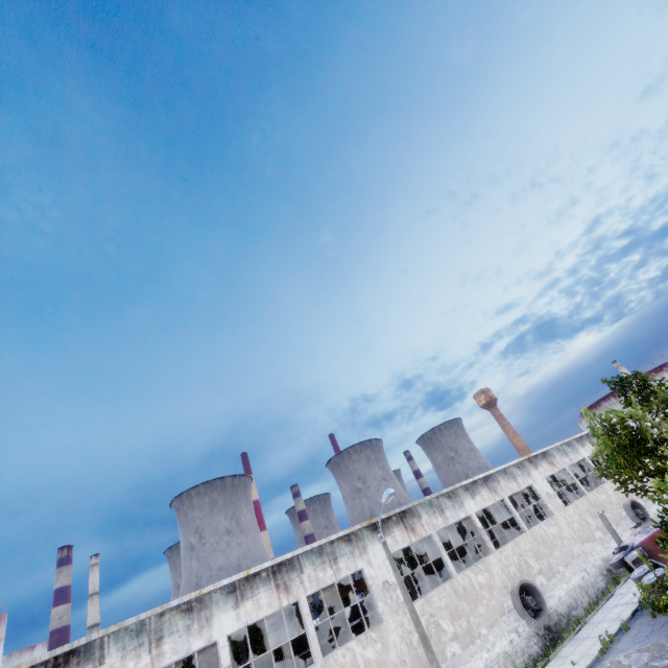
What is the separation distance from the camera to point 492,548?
2334 cm

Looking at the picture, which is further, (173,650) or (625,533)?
(625,533)

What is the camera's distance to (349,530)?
20.2m

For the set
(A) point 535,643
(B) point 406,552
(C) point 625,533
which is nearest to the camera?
(A) point 535,643

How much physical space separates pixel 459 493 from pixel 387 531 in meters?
7.34

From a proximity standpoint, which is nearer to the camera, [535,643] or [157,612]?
[157,612]

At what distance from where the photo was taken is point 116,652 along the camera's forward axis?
548 inches

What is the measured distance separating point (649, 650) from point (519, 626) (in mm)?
6562

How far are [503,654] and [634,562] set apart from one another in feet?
29.3

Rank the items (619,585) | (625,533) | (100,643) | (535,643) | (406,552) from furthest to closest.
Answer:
1. (406,552)
2. (625,533)
3. (619,585)
4. (535,643)
5. (100,643)

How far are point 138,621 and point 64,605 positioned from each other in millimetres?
90488

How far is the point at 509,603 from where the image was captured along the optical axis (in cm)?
2122

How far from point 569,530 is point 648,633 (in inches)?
393

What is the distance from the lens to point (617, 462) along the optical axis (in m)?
8.26

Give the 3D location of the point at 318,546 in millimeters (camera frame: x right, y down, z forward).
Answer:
(-880, 12351, 19422)

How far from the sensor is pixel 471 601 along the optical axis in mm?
20438

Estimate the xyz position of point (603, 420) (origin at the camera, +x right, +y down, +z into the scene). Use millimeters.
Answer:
(7214, 2302, 8930)

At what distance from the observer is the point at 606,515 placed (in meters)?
29.6

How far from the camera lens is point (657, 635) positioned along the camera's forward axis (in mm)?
16750

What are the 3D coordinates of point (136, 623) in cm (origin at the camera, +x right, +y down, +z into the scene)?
(-869, 1273, 1468)

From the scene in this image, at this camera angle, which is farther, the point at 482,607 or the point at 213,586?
the point at 482,607

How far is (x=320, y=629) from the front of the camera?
31453 millimetres

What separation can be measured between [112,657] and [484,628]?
19427mm
